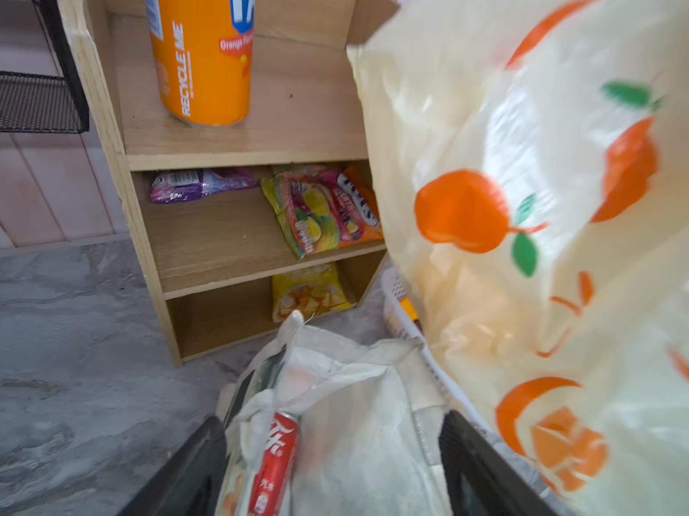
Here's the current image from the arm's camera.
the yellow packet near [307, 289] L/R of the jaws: Left
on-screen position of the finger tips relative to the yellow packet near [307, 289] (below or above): Below
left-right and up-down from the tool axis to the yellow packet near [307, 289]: Left 1 in, down 7 in
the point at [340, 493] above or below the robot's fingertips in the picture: Below
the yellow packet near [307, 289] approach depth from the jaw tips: 15 in
